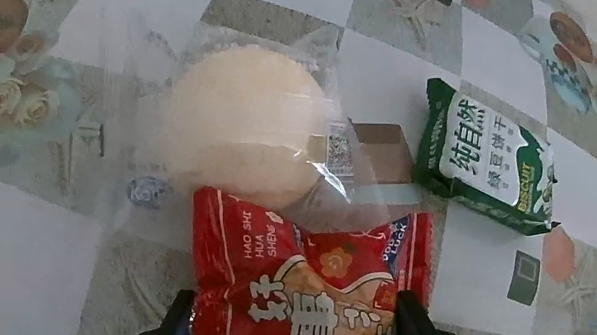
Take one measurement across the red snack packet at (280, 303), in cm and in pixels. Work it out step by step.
Physical size ~ 6.0 cm
Opposite edges: (195, 302), (394, 306)
Size in pixels = sqrt((394 - 195)**2 + (306 - 302)**2) = 199 px
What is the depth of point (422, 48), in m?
0.175
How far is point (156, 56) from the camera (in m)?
0.146
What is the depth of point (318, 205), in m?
0.145
